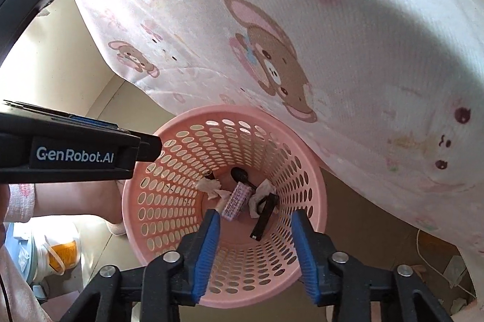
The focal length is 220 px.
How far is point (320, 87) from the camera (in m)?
0.096
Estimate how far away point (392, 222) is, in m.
0.417
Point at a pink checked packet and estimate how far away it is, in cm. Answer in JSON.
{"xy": [236, 202], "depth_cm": 40.0}
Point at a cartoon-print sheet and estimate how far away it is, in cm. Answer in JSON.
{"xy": [329, 41], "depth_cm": 6.7}
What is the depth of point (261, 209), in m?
0.434
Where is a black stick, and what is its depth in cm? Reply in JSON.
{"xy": [264, 217], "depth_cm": 43.0}
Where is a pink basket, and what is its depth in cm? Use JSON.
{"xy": [170, 204], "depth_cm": 33.8}
